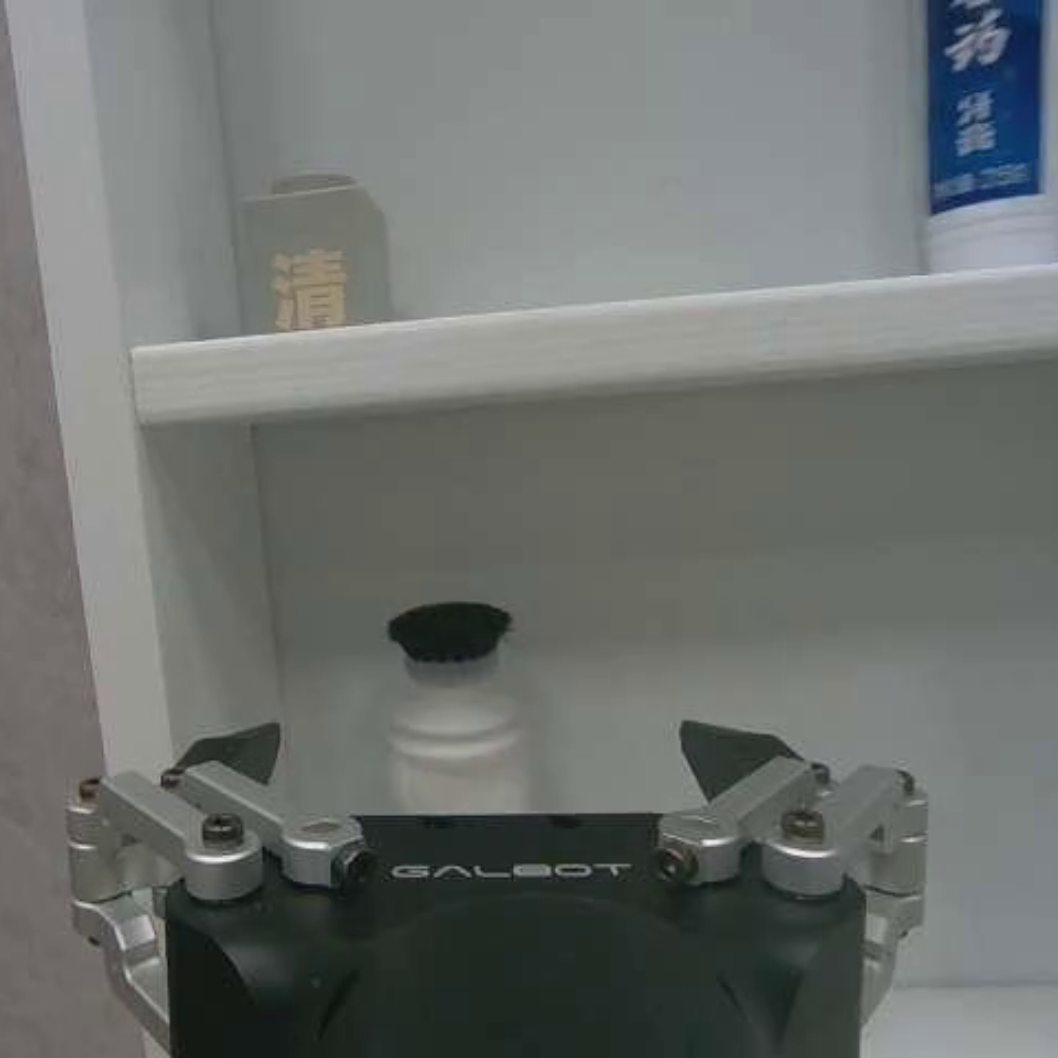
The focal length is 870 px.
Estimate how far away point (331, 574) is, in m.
0.298
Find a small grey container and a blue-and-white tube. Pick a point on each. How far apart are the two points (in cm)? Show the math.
Small grey container: pixel (318, 252), depth: about 22.6 cm
Blue-and-white tube: pixel (986, 133), depth: about 23.3 cm
Gap in the image plane: about 18.4 cm
Depth gap = 23.3 - 22.6 = 0.7 cm
Total distance = sqrt(gap in the image plane^2 + depth gap^2) = sqrt(18.4^2 + 0.7^2) = 18.4 cm
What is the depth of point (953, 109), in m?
0.237
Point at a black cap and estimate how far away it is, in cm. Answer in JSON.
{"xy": [450, 633], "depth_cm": 25.0}
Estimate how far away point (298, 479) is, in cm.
29.5
